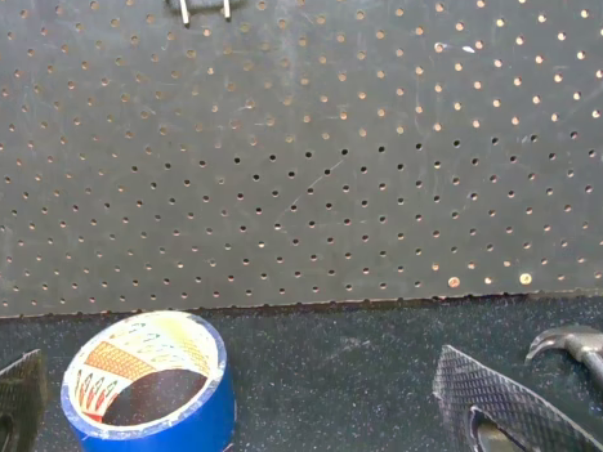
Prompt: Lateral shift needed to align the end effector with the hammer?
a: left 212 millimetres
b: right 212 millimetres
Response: b: right 212 millimetres

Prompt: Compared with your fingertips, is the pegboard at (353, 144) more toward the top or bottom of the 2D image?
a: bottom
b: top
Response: b: top

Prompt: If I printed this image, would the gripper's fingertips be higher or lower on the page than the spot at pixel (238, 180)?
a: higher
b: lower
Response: b: lower

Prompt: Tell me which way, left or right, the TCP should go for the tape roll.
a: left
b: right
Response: a: left

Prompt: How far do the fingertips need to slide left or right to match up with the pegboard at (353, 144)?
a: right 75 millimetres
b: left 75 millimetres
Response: a: right 75 millimetres

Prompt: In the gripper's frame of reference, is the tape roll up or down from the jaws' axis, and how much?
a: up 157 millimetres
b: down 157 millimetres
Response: b: down 157 millimetres

